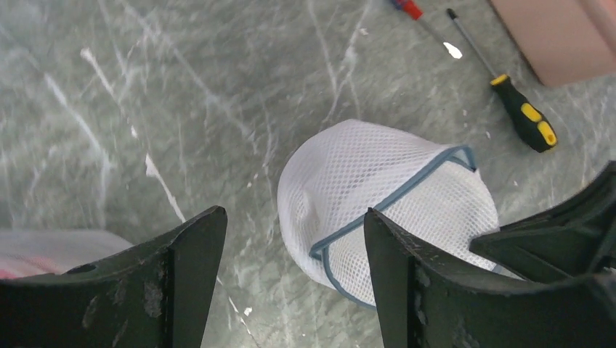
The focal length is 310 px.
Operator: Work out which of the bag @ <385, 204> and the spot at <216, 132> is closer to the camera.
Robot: The bag @ <385, 204>.
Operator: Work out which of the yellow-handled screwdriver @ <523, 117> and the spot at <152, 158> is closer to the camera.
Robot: The spot at <152, 158>.
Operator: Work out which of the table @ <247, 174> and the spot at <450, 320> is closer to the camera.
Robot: The spot at <450, 320>.
